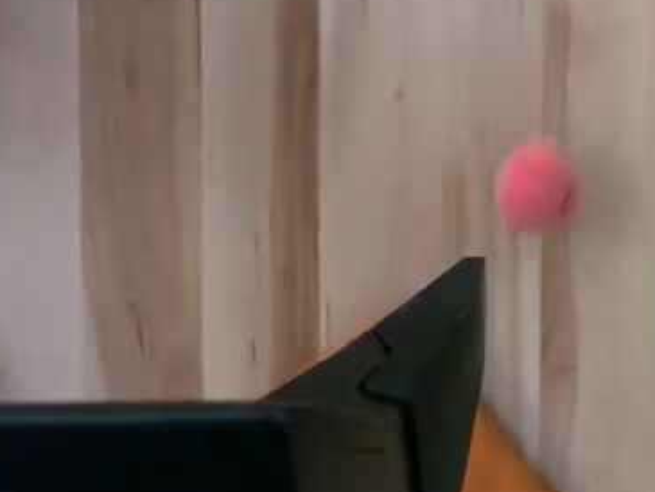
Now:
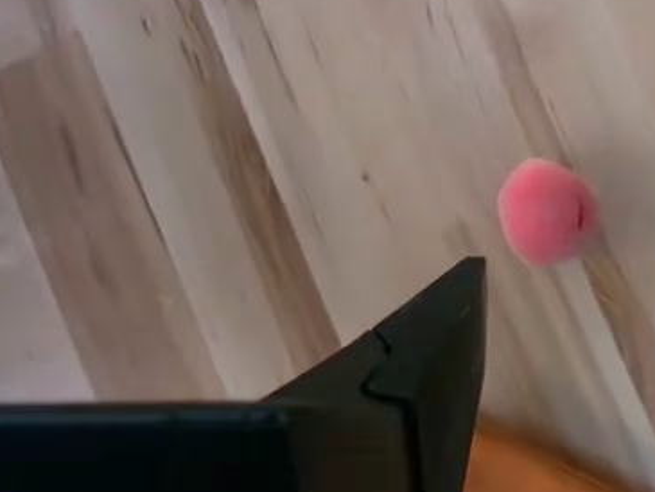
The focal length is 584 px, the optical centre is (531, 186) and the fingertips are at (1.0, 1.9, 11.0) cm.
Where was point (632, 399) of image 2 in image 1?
[534, 365]
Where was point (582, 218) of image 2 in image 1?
[566, 205]
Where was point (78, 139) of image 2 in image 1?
out of view
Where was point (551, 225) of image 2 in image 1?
[538, 201]
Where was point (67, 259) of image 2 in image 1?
[104, 46]
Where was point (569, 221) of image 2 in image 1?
[554, 204]
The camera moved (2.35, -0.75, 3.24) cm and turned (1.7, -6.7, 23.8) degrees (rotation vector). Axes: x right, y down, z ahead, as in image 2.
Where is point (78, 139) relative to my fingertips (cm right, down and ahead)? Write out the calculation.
Same point in image 1: out of view, so can't triangulate
Estimated depth ≈ 20.7 cm
Right of the camera ≈ -16.3 cm
Down from the camera ≈ -1.7 cm
Offset = (right, down, depth) − fingertips = (-16.3, -1.7, 20.7) − (1.0, 1.9, 11.0) = (-17.3, -3.6, 9.7) cm
Between the fingers? no
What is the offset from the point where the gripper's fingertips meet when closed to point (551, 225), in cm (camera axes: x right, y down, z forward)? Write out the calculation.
Same point in image 1: (538, 201)
Lens distortion: small
With the camera's turn undone = (538, 201) rotated by (-1.7, 6.7, -23.8) degrees = (614, 200)
Parallax in x = 614 − 551 = 63 px
Pixels from centre = 614 − 531 = 83 px
Depth = (focal length × move right − pixels from centre × move ahead) ÷ parallax = (584 × 2.35 − 83 × 3.24) ÷ 63 = (1372.4 − 268.92) ÷ 63 = 1103.48 ÷ 63 = 17.5 cm
Right of the camera = (x − centre x) × depth ÷ focal length = (551 − 531) × 17.5 ÷ 584 = 0.6 cm
Down from the camera = (y − centre y) × depth ÷ focal length = (225 − 186) × 17.5 ÷ 584 = 1.2 cm
Offset = (right, down, depth) − fingertips = (0.6, 1.2, 17.5) − (1.0, 1.9, 11.0) = (-0.4, -0.7, 6.5) cm
Between the fingers? no
